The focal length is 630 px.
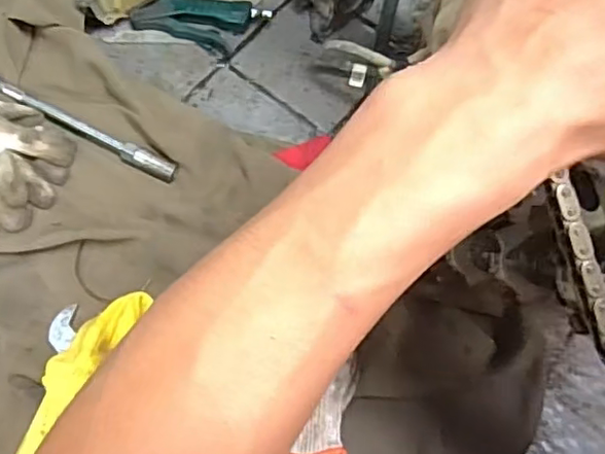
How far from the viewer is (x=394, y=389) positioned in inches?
23.56

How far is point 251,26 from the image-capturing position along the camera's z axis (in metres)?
0.714

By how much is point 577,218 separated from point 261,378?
145mm

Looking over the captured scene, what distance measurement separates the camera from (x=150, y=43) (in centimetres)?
69.7

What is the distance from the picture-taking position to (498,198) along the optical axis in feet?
0.707

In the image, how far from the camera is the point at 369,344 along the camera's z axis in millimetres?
599

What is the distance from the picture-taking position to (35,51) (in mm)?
648

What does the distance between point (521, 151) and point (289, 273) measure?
0.273ft

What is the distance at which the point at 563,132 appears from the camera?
215mm

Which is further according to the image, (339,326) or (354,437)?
(354,437)

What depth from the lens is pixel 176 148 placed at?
2.112 ft

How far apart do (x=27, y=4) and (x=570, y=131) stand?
602mm

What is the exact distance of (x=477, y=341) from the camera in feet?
2.041

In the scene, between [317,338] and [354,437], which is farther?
[354,437]

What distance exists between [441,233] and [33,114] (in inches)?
21.80

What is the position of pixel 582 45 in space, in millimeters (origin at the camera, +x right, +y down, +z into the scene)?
(87, -58, 212)

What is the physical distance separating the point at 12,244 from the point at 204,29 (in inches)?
12.52

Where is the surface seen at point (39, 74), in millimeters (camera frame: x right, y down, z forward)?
(-293, -169, 657)

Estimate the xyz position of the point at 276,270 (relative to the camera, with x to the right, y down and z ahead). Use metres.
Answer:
(-0.010, 0.014, 0.215)

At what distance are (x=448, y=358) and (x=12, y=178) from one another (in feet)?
1.484
